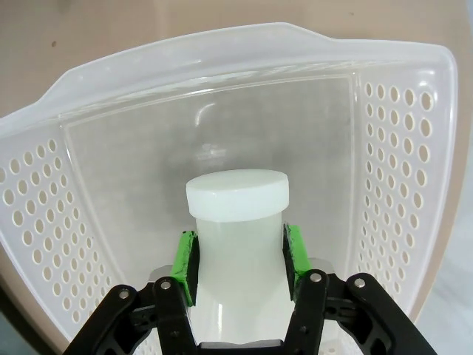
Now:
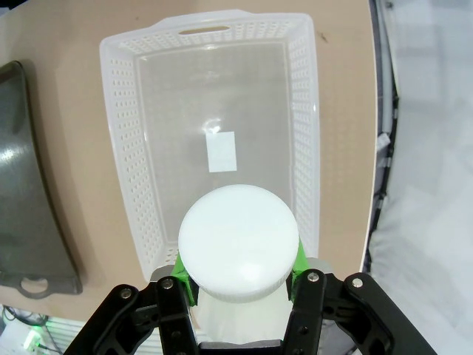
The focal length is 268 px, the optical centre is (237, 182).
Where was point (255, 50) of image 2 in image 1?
[296, 95]
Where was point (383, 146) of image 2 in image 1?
hidden
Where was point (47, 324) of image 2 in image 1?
out of view
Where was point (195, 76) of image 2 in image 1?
[177, 156]
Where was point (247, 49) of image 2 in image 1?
[281, 94]
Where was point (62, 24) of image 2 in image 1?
out of view
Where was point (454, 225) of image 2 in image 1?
out of view
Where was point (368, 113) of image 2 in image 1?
[455, 184]
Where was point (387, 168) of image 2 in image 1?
hidden
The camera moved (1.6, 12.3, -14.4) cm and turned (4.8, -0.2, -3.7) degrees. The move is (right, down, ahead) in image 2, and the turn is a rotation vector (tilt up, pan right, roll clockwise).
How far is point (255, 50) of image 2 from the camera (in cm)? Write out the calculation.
Match in image 1: (296, 95)
Lens distortion: too large to triangulate
Depth ≈ 29.5 cm
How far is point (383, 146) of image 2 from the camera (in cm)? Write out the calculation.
Match in image 1: hidden, so can't triangulate
Depth ≈ 114.9 cm
